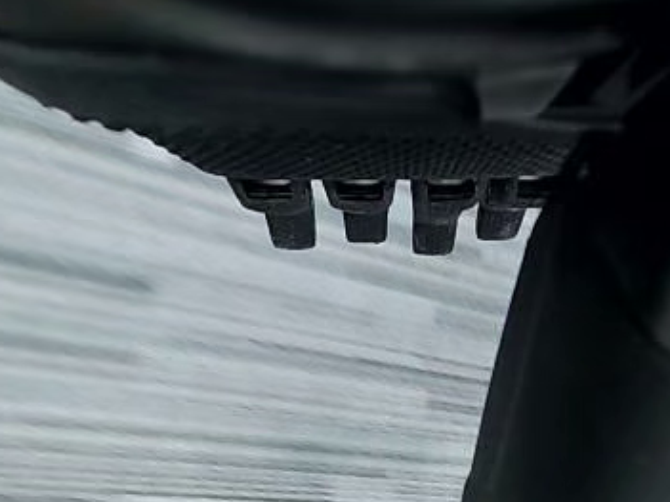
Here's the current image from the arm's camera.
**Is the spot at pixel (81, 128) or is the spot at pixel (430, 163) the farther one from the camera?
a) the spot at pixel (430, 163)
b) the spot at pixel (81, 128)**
b

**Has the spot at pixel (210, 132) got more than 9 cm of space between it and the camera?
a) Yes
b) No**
b

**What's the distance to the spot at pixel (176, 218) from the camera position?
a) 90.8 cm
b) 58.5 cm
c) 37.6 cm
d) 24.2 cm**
b

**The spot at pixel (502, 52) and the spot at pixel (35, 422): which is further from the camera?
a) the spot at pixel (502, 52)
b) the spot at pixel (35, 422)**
b

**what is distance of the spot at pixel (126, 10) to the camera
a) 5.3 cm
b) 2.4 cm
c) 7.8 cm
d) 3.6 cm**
a

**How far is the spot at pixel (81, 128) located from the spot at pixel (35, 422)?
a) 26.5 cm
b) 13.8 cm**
a

